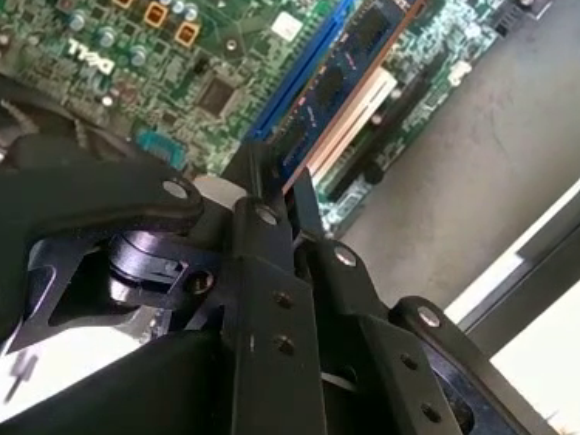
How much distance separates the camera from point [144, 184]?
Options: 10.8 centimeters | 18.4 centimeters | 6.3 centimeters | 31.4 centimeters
10.8 centimeters

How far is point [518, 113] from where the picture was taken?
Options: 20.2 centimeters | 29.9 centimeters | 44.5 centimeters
29.9 centimeters

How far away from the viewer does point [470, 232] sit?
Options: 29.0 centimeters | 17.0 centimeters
29.0 centimeters

